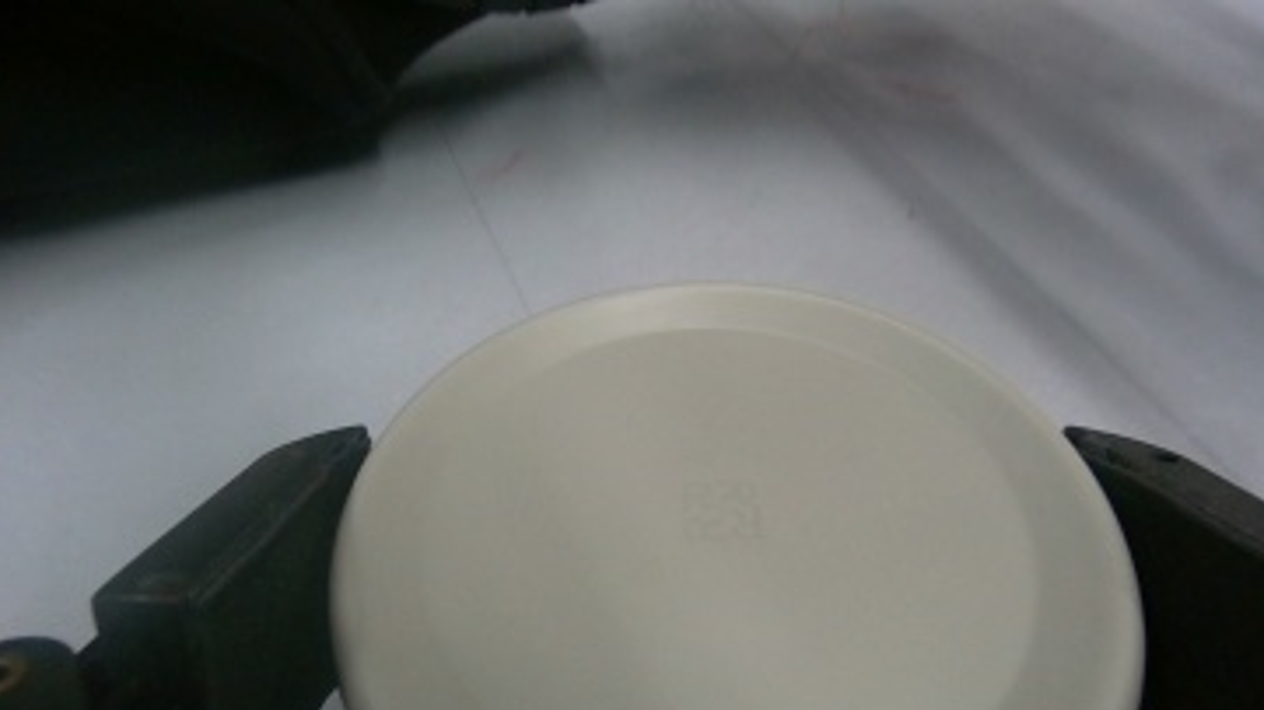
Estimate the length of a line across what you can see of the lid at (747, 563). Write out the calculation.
True span ≈ 7.3 cm
Edges: (337, 563), (1125, 563)
Span in the image = 1125 - 337 = 788 px
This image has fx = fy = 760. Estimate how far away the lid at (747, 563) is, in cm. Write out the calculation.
Depth = focal length * true span / span in the image = 760 * 7.3 / 788 = 7.0 cm
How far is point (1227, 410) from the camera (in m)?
0.13
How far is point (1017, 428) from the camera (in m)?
0.08
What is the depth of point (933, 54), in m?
0.20
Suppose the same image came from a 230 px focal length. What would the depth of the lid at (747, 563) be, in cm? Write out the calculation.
Depth = focal length * true span / span in the image = 230 * 7.3 / 788 = 2.1 cm
